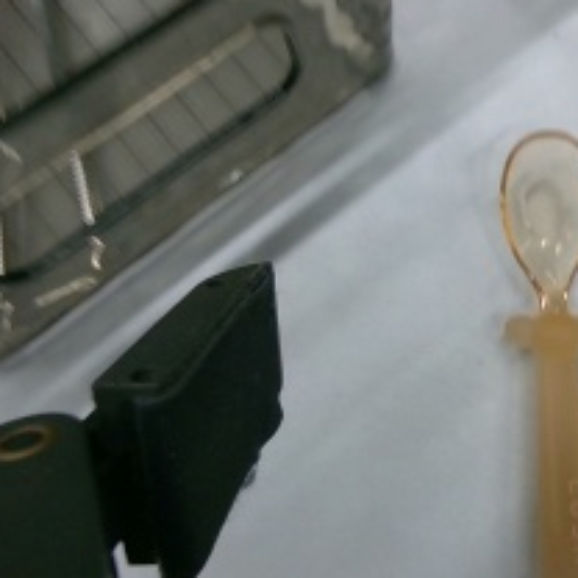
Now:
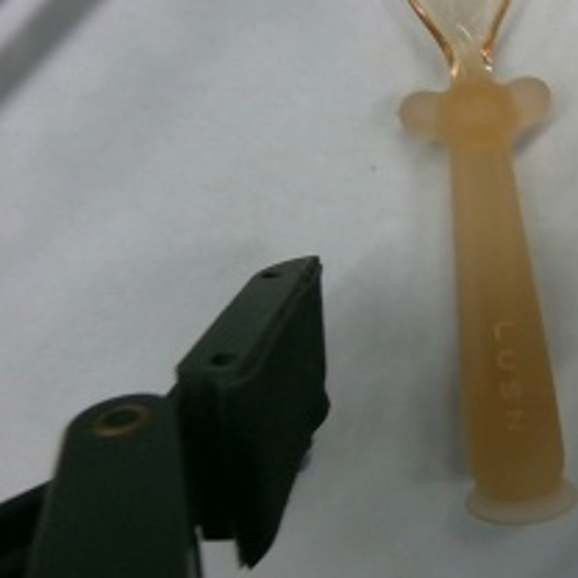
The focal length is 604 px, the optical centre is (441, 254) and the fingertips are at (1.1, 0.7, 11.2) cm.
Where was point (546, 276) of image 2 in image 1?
out of view
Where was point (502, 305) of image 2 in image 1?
[573, 467]
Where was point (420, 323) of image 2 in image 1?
[504, 477]
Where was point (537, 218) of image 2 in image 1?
out of view
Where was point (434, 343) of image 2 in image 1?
[516, 493]
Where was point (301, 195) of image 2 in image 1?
[427, 377]
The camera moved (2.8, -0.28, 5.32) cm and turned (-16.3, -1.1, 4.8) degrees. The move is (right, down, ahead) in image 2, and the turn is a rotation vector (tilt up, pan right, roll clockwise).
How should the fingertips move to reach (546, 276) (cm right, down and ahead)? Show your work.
Same point in image 1: out of view, so can't triangulate
Depth by eye ≈ 11.9 cm
Right of the camera = (x - centre x) * depth / focal length = (546 - 441) * 11.9 / 604 = 2.1 cm
Down from the camera = (y - centre y) * depth / focal length = (276 - 254) * 11.9 / 604 = 0.4 cm
From the fingertips = (right, down, depth) - fingertips = (2.1, 0.4, 11.9) - (1.1, 0.7, 11.2) = (1.0, -0.3, 0.7) cm
Would closing now pinch that exact spot? maybe
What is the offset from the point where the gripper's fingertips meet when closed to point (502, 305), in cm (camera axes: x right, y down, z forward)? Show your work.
Same point in image 1: (573, 467)
Lens distortion: small
With the camera's turn undone = (573, 467) rotated by (16.3, 1.1, -4.8) degrees = (587, 276)
Disparity in x = 587 - 502 = 85 px
Pixels from centre = 587 - 441 = 146 px
Depth = (focal length * move right - pixels from centre * move ahead) / disparity = (604 * 2.8 - 146 * 5.32) / 85 = (1691.2 - 776.72) / 85 = 914.48 / 85 = 10.8 cm
Right of the camera = (x - centre x) * depth / focal length = (502 - 441) * 10.8 / 604 = 1.1 cm
Down from the camera = (y - centre y) * depth / focal length = (305 - 254) * 10.8 / 604 = 0.9 cm
From the fingertips = (right, down, depth) - fingertips = (1.1, 0.9, 10.8) - (1.1, 0.7, 11.2) = (0.0, 0.2, -0.4) cm
Would closing now pinch that exact spot? yes
